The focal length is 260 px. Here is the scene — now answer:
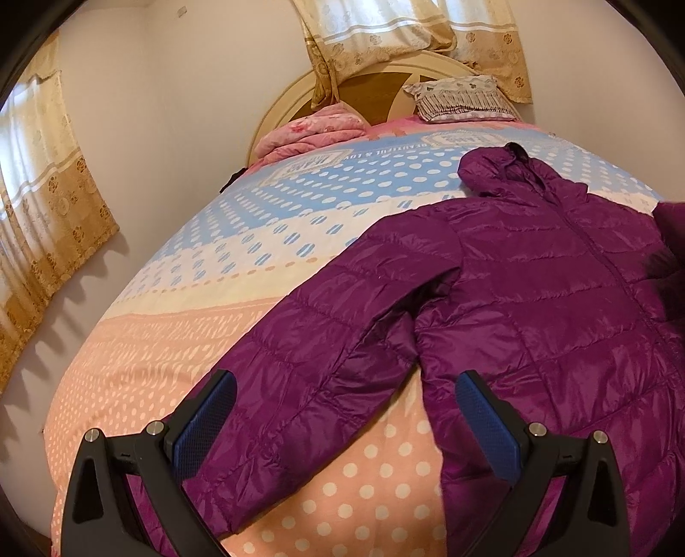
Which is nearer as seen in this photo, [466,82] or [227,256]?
[227,256]

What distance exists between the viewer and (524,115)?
1149 millimetres

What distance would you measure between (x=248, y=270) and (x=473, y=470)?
1.232 feet

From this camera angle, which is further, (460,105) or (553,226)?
(460,105)

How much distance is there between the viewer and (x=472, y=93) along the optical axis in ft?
3.357

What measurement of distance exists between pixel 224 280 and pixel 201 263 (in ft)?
0.432

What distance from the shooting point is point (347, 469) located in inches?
5.77

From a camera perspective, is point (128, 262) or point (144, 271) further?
point (128, 262)

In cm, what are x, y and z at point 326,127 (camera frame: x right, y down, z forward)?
(-9.0, -81.8, 110.2)

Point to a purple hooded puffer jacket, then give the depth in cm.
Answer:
[556, 292], 17.7 cm

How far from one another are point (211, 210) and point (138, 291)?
0.441m

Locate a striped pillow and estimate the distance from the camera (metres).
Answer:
(462,98), 1.040 metres

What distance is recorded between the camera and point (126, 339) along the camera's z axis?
1.085 ft

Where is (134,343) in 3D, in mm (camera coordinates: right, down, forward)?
(-338, 79, 315)

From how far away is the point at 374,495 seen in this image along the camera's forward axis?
5.07 inches

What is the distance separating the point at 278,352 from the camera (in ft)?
0.728

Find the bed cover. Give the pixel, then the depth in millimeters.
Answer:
(179, 326), 320 millimeters

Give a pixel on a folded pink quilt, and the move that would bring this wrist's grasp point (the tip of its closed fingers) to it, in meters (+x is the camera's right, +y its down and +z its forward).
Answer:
(313, 133), offset (-0.155, -0.824, 0.979)

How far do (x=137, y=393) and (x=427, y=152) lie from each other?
823mm

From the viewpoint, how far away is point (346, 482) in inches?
5.50

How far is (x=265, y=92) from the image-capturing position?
133.6 cm
